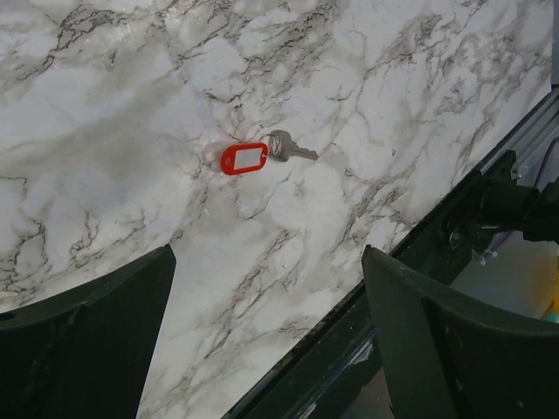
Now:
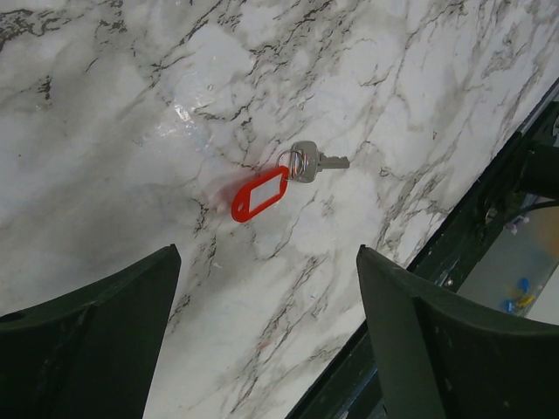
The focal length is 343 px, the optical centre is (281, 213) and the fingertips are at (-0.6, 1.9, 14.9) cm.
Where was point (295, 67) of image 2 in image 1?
[276, 76]
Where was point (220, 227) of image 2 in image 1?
[212, 181]
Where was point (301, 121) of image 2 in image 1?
[279, 115]
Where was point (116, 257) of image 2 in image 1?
[135, 182]
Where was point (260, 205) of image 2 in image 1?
[243, 168]
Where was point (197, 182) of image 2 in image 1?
[199, 142]
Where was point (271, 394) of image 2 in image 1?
[242, 354]
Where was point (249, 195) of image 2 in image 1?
[234, 154]
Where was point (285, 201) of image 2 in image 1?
[264, 174]
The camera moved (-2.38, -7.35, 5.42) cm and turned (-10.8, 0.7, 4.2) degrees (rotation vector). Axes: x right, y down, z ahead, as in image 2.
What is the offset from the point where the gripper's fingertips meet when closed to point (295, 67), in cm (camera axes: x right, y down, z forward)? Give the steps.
In image 1: (276, 76)
Lens distortion: small
Without the rotation = (276, 76) rotated by (10.8, -0.7, -4.2) degrees = (257, -5)
Disparity in y = -5 - 67 = -72 px
Pixels from centre = -5 - 213 = -218 px
Depth = (focal length · move down - pixels from centre · move ahead) / disparity = (343 · (-7.35) - (-218) · 5.42) / (-72) = (-2521.05 - (-1181.56)) / (-72) = -1339.49 / (-72) = 18.6 cm
Right of the camera = (x - centre x) · depth / focal length = (295 - 281) · 18.6 / 343 = 0.8 cm
Down from the camera = (y - centre y) · depth / focal length = (67 - 213) · 18.6 / 343 = -7.9 cm
Offset = (right, down, depth) - fingertips = (0.8, -7.9, 18.6) - (-0.6, 1.9, 14.9) = (1.4, -9.8, 3.7) cm
If I closed now, would that point be between the fingertips? no
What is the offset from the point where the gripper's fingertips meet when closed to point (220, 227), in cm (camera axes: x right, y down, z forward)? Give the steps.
In image 1: (212, 181)
Lens distortion: small
Without the rotation = (212, 181) rotated by (10.8, -0.7, -4.2) degrees = (200, 119)
Disparity in y = 119 - 227 = -108 px
Pixels from centre = 119 - 213 = -94 px
Depth = (focal length · move down - pixels from centre · move ahead) / disparity = (343 · (-7.35) - (-94) · 5.42) / (-108) = (-2521.05 - (-509.48)) / (-108) = -2011.57 / (-108) = 18.6 cm
Right of the camera = (x - centre x) · depth / focal length = (220 - 281) · 18.6 / 343 = -3.3 cm
Down from the camera = (y - centre y) · depth / focal length = (227 - 213) · 18.6 / 343 = 0.8 cm
Offset = (right, down, depth) - fingertips = (-3.3, 0.8, 18.6) - (-0.6, 1.9, 14.9) = (-2.7, -1.1, 3.7) cm
If I closed now, would that point be between the fingertips? no
